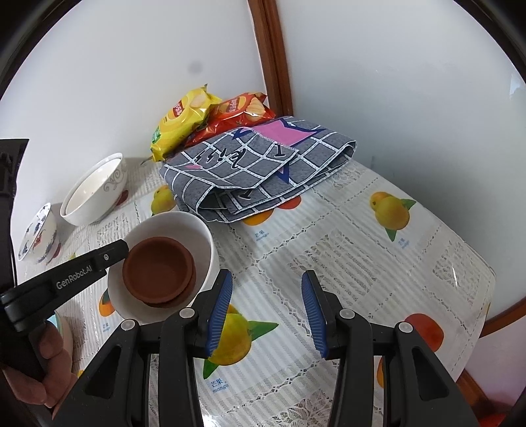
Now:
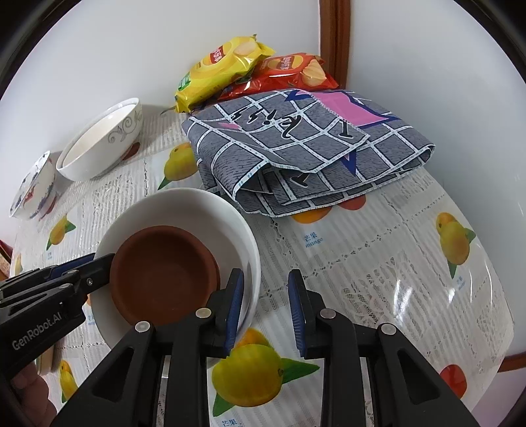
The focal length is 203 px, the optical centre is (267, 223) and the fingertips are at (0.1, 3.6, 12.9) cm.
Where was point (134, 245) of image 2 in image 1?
[137, 252]
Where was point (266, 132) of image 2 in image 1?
[220, 167]
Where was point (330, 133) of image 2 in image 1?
[267, 156]
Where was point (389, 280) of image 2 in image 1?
[325, 251]
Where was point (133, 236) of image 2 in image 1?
[136, 246]
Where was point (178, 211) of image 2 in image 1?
[164, 228]
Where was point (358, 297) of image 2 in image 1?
[300, 267]
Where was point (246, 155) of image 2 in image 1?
[201, 185]
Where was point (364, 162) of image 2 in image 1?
[295, 171]
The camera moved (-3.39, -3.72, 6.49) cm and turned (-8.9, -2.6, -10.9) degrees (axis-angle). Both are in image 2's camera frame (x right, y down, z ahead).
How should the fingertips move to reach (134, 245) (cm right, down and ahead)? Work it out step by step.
Same point in image 1: (137, 252)
Lens distortion: noticeable, but triangulation still works here
Without the rotation = (137, 252) rotated by (8.9, 2.6, 10.9) degrees = (150, 197)
Parallax in y = 197 - 245 = -48 px
Pixels from centre = 197 - 223 = -26 px
Depth = (focal length * move down - pixels from centre * move ahead) / parallax = (203 * (-3.72) - (-26) * 6.49) / (-48) = (-755.16 - (-168.74)) / (-48) = -586.42 / (-48) = 12.2 cm
Right of the camera ~ -9.4 cm
Down from the camera ~ 1.5 cm
Offset = (right, down, depth) - fingertips = (-9.4, 1.5, 12.2) - (0.1, 3.6, 12.9) = (-9.5, -2.1, -0.7) cm
Between the fingers? no
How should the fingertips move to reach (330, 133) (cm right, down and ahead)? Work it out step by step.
Same point in image 1: (267, 156)
Lens distortion: too large to triangulate
Depth ~ 20.4 cm
Right of the camera ~ 7.1 cm
Down from the camera ~ -10.1 cm
Offset = (right, down, depth) - fingertips = (7.1, -10.1, 20.4) - (0.1, 3.6, 12.9) = (7.0, -13.7, 7.5) cm
Between the fingers? no
